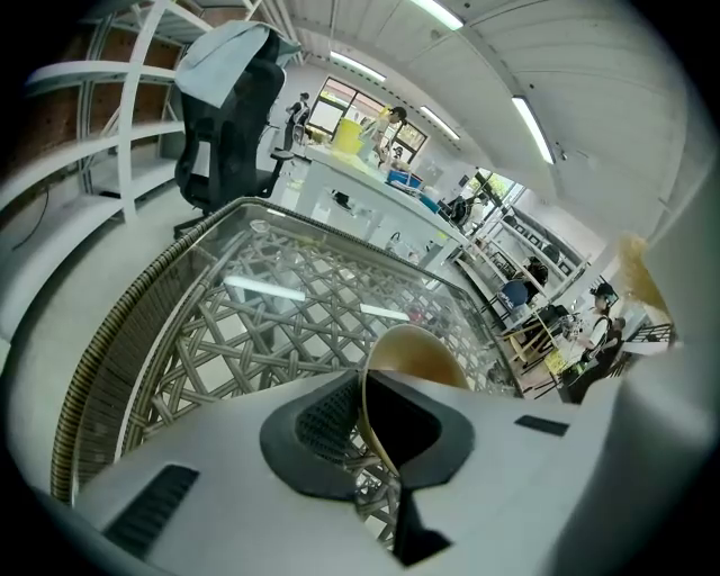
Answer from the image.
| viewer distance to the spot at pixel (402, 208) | 45.9cm |
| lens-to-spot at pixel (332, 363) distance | 15.7cm |
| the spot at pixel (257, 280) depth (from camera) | 17.5cm |
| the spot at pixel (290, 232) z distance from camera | 26.4cm |
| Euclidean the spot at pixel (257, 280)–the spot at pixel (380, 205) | 39.0cm |
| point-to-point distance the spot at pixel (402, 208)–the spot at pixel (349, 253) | 26.4cm |
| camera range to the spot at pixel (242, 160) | 56.9cm |
